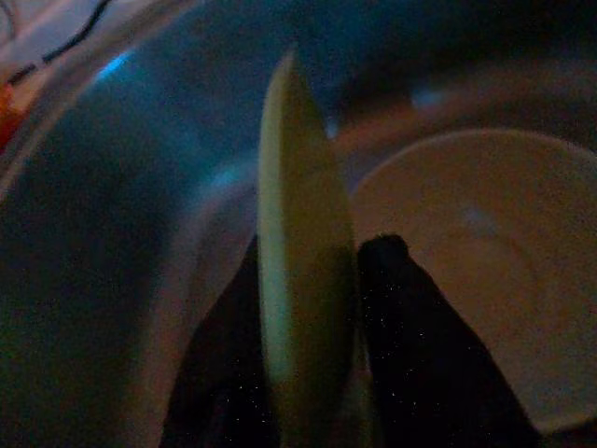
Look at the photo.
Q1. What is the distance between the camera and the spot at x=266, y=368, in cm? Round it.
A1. approx. 6 cm

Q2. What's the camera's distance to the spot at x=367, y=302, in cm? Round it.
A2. approx. 8 cm

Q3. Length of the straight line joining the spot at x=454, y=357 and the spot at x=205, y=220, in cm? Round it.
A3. approx. 34 cm

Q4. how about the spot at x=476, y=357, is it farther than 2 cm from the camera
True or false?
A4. true

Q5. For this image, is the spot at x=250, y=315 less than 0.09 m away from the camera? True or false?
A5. true

